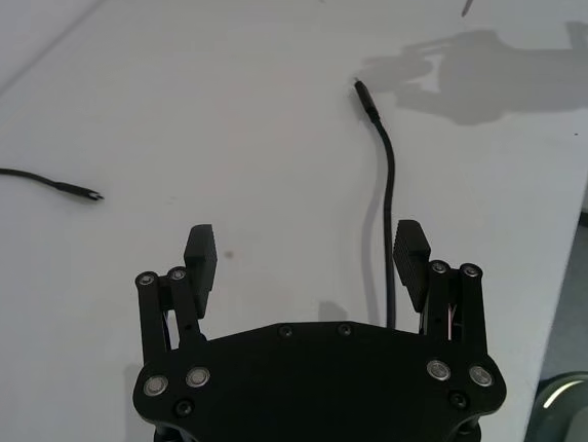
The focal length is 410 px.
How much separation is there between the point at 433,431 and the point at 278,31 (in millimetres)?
405

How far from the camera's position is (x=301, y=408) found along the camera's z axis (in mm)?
93

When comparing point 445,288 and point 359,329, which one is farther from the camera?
point 445,288

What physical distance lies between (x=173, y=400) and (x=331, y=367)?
0.039 m

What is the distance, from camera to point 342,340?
0.110m

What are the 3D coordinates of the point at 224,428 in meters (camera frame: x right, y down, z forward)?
(-0.015, 0.046, 0.089)

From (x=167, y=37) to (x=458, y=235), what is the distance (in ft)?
1.120

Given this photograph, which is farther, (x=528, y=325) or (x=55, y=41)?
(x=55, y=41)

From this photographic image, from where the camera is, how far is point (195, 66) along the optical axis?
375 millimetres

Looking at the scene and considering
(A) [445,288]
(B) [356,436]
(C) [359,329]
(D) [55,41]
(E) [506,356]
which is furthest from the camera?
(D) [55,41]

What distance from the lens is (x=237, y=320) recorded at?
0.224 m

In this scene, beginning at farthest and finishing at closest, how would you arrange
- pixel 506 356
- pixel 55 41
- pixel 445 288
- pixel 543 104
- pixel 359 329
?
pixel 55 41
pixel 543 104
pixel 506 356
pixel 445 288
pixel 359 329

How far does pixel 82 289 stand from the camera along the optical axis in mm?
237

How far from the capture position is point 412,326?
223 millimetres

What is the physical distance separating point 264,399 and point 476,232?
20.5 centimetres

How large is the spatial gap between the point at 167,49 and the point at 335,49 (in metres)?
0.164

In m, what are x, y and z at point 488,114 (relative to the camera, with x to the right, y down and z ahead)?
(0.153, -0.083, 0.314)

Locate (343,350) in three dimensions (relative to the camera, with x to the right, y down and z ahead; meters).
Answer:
(0.013, 0.034, 0.107)

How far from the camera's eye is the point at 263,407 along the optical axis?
9.3 cm

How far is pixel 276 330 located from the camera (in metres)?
0.114

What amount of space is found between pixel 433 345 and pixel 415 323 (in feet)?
0.400

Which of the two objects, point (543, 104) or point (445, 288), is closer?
point (445, 288)

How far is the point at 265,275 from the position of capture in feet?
0.790
